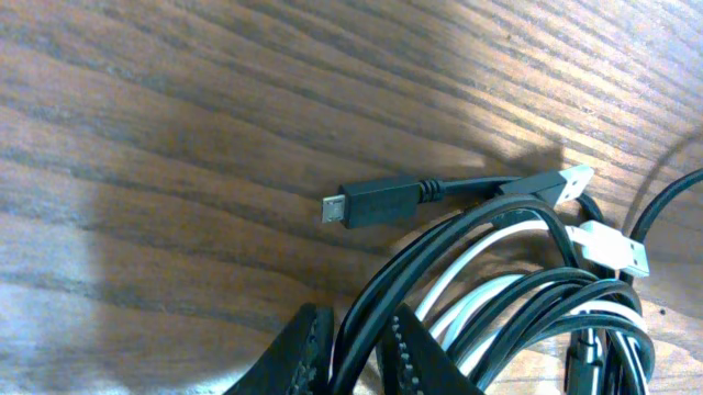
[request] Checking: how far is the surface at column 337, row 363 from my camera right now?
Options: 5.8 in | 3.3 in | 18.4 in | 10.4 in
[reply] 3.3 in
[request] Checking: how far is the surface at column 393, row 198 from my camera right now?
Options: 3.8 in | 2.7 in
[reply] 3.8 in
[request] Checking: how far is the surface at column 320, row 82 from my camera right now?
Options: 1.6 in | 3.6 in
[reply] 3.6 in
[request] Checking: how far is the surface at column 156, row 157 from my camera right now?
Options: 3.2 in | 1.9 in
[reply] 3.2 in
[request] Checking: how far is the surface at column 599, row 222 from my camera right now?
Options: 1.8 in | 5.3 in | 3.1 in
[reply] 5.3 in
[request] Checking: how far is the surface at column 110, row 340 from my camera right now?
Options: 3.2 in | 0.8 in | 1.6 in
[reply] 3.2 in
